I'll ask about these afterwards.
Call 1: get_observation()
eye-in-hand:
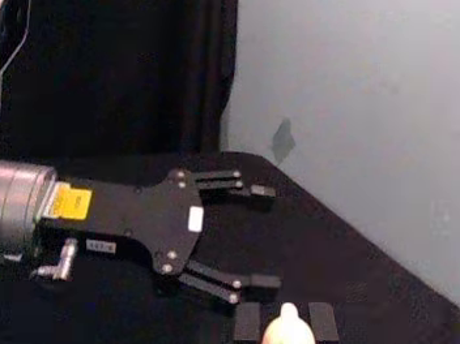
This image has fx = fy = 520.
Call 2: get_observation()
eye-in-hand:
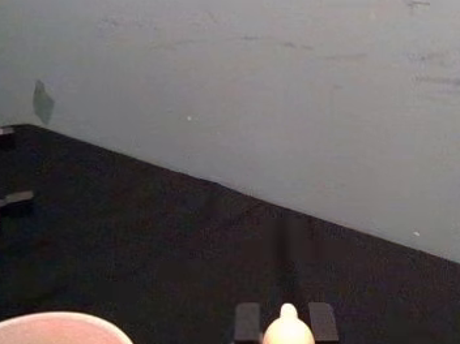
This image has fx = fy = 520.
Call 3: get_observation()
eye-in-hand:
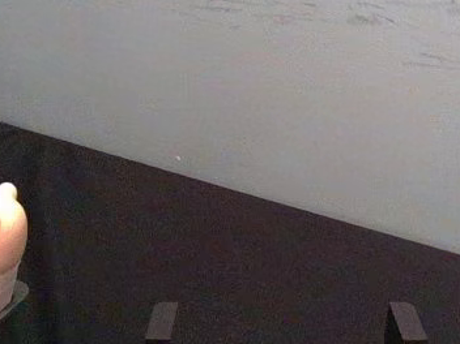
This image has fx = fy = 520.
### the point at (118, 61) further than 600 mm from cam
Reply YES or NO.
NO

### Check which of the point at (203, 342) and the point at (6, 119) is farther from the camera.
point at (6, 119)

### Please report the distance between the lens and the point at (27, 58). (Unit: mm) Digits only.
492

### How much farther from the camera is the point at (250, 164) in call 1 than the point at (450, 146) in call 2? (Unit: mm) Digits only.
407

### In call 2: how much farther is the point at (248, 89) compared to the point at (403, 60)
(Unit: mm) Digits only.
124

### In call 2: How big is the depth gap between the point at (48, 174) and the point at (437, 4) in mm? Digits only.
313

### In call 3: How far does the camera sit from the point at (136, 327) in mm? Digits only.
317

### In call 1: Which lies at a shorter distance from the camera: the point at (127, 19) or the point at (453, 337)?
point at (453, 337)

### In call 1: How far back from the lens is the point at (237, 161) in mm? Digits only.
836

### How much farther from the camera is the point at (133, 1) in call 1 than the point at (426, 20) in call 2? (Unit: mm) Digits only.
518

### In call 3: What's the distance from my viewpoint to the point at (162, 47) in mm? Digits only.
428

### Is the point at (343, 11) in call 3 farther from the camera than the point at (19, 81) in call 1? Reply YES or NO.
NO

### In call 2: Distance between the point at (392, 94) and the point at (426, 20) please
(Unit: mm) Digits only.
69

